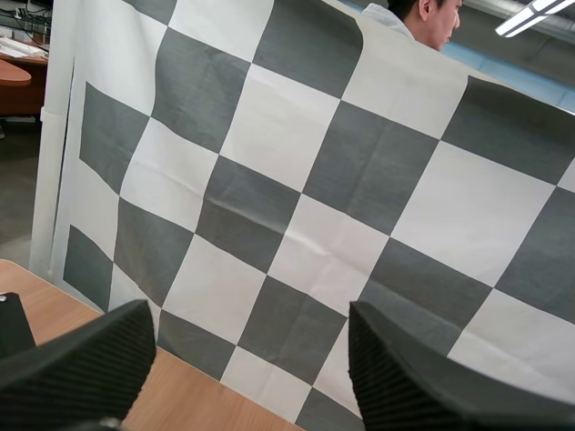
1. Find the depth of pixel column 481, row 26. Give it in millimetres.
4026 millimetres
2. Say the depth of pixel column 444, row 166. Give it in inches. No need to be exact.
20 inches
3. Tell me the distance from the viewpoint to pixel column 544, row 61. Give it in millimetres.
3909 millimetres
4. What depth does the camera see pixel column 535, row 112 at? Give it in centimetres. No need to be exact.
45 centimetres
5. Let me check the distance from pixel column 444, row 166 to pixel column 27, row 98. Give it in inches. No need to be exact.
114 inches
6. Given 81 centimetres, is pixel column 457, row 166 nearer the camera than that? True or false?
true
